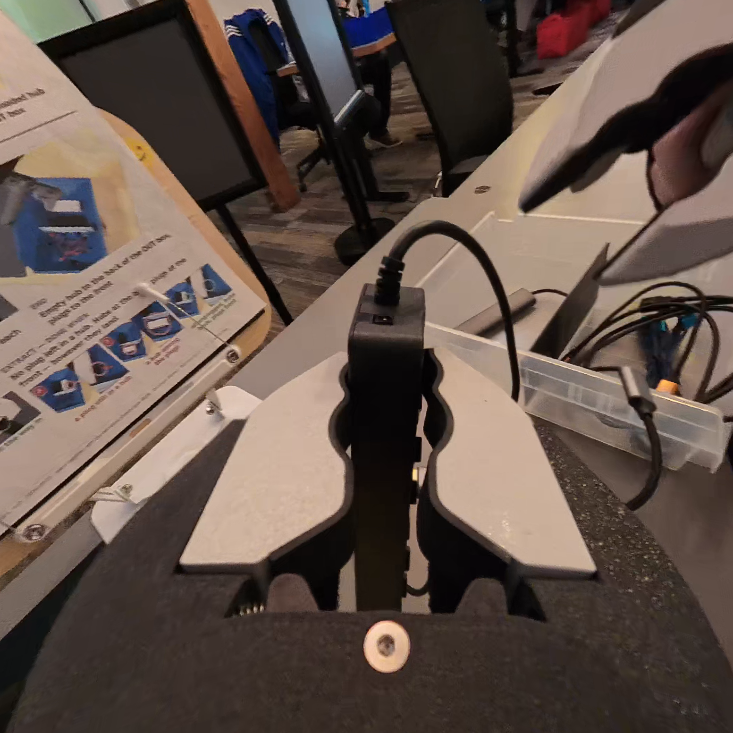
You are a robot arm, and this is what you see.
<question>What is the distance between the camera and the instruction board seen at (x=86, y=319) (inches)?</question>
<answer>12.6</answer>
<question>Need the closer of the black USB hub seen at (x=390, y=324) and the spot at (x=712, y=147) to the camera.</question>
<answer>black USB hub seen at (x=390, y=324)</answer>
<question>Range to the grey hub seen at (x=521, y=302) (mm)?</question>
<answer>471</answer>
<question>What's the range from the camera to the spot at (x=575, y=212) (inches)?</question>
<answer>24.6</answer>
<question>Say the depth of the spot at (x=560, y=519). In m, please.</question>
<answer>0.067</answer>
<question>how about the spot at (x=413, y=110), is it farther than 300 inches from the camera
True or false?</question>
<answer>False.</answer>
